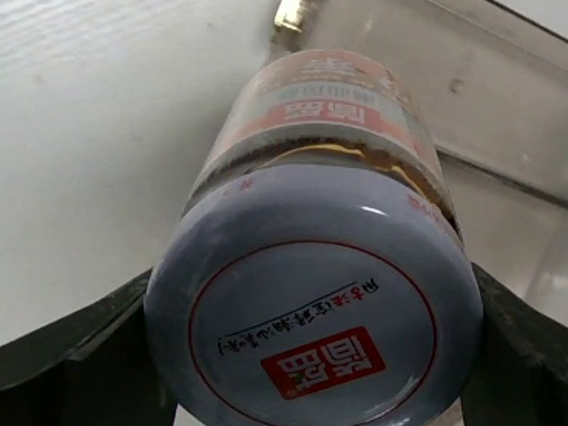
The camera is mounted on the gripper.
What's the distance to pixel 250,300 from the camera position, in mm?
About 105 mm from the camera.

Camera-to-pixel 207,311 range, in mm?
About 107 mm.

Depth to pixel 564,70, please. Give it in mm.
Looks like 362 mm.

